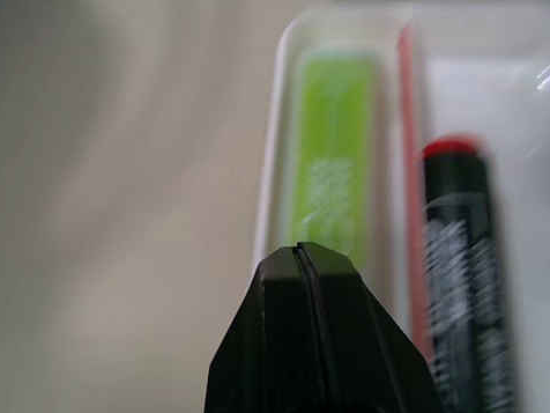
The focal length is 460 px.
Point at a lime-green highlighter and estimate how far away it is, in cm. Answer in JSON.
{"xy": [335, 94], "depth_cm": 12.6}
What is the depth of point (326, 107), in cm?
12.4
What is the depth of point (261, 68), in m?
0.152
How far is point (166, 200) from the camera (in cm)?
13.4
